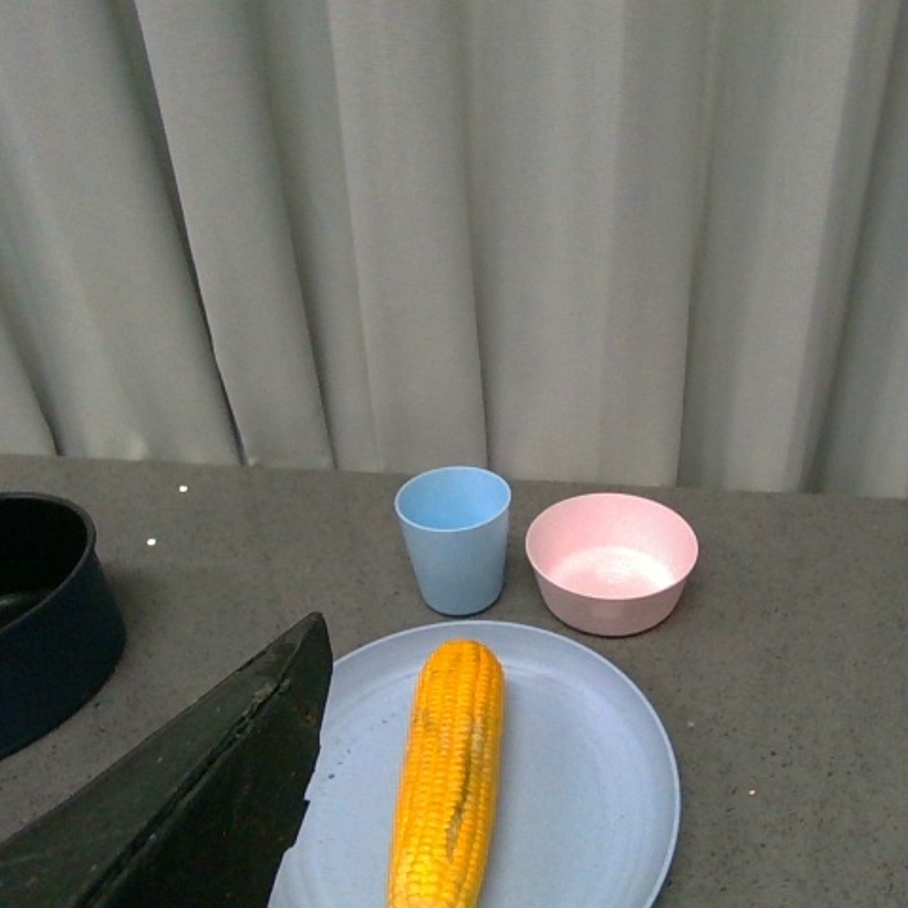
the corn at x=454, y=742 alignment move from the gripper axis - left by 2.4in / down by 9.2in
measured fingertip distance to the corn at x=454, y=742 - 11.7in
